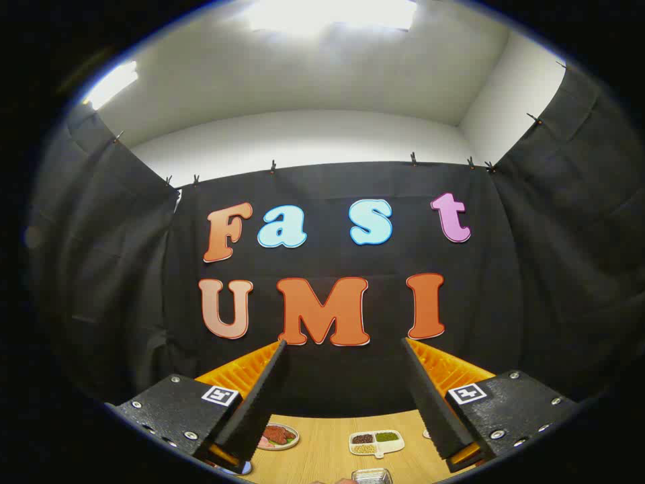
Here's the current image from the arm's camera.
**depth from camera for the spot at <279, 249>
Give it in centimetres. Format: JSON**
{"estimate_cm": 89.5}

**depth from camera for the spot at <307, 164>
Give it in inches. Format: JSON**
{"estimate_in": 42.1}

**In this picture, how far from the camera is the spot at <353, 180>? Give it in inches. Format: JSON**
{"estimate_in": 39.0}

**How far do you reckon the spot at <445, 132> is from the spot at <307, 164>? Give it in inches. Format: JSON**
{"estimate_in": 84.4}

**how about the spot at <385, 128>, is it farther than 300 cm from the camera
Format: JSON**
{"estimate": false}

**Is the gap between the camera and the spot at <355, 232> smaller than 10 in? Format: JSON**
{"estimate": false}

